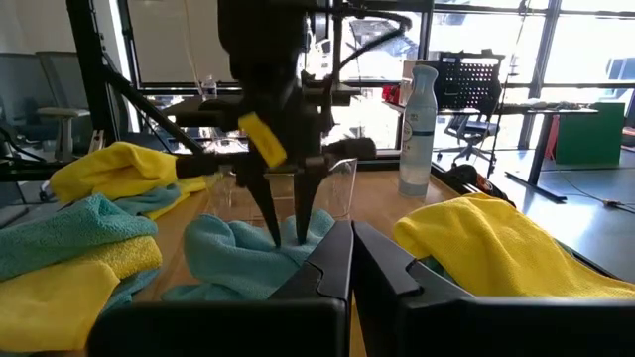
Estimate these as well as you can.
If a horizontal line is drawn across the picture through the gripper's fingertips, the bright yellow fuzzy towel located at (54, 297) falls below it.
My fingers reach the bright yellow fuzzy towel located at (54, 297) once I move 24.9 centimetres left, 14.2 centimetres down and 13.1 centimetres forward.
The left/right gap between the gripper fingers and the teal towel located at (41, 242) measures 29.0 centimetres left.
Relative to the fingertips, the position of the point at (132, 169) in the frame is higher.
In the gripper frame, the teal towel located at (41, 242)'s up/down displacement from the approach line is 11.4 centimetres down.
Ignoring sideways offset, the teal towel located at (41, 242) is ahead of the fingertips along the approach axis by 17.7 centimetres.
